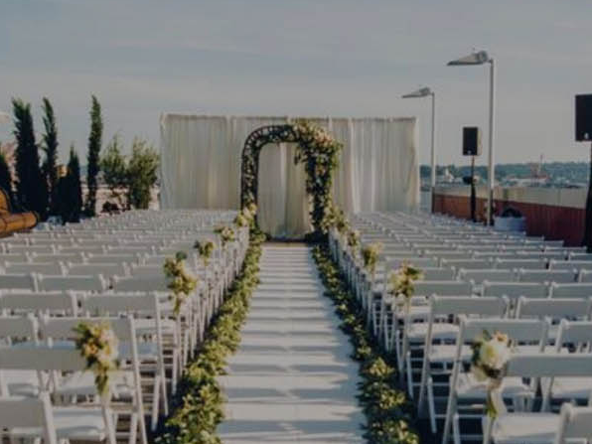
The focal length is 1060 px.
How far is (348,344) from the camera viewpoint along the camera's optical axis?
903cm

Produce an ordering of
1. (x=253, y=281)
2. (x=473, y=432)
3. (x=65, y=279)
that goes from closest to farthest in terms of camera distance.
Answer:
(x=473, y=432)
(x=65, y=279)
(x=253, y=281)

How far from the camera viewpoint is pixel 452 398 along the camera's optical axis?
5.22m

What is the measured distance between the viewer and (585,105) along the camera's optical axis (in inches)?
524

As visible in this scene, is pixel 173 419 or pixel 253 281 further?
pixel 253 281

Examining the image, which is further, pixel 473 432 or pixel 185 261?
pixel 185 261

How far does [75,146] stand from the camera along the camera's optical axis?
23966 millimetres

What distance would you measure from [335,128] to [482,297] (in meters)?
20.0

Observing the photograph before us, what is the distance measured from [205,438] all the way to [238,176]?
20.7 metres

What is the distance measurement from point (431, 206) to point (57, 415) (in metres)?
23.7

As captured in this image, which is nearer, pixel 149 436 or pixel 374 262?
pixel 149 436

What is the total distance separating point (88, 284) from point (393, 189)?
19.8m

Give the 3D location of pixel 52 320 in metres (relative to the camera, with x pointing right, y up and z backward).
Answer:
(-1.25, -0.50, -5.43)

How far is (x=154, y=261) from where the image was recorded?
9.08 meters

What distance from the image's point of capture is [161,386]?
634 centimetres

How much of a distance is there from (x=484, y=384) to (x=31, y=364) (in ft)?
6.44

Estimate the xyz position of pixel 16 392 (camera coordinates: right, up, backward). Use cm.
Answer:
(-140, -86, -531)

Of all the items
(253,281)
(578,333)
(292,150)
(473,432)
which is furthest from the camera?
(292,150)

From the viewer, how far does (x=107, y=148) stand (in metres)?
27.6

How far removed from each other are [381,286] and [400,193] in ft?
58.2

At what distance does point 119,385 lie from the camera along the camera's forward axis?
625cm

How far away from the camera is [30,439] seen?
4.86 meters

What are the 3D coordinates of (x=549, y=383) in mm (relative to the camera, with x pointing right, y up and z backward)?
(1270, -811, -5279)
